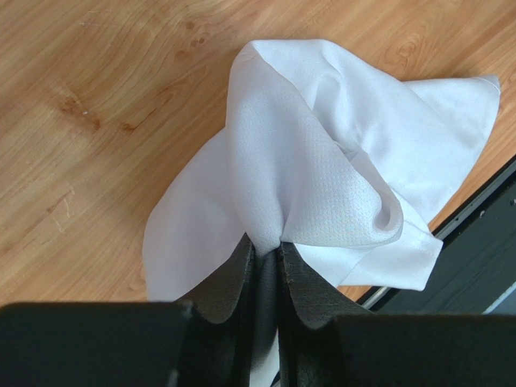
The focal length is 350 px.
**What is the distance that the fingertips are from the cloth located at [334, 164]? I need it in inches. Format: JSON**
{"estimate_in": 1.7}

